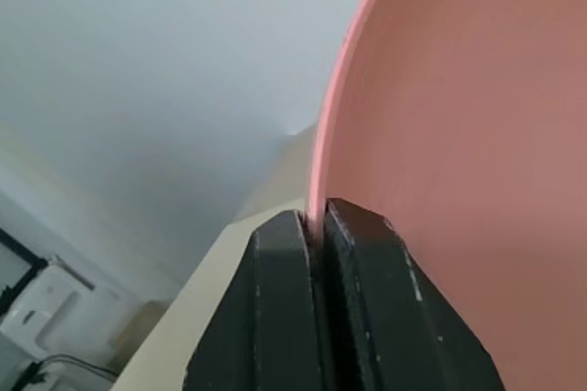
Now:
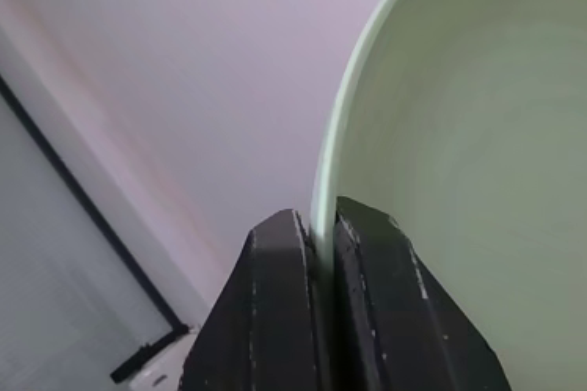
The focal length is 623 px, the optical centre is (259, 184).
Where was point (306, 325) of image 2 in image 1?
on the gripper
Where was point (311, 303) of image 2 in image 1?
on the gripper
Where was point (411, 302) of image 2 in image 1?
on the gripper
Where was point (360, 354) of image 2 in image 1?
on the gripper
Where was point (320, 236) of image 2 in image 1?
on the gripper
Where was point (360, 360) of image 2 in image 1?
on the gripper
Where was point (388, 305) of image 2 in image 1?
on the gripper
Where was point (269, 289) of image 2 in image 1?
on the gripper
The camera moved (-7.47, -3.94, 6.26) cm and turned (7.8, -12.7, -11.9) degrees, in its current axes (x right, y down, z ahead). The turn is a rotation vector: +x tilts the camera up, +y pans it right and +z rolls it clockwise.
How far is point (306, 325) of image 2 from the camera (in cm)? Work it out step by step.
Same point in image 1: it moves with the camera, so can't triangulate
Depth ≈ 6.7 cm
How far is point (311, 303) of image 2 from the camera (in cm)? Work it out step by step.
Same point in image 1: it moves with the camera, so can't triangulate
Depth ≈ 7.0 cm
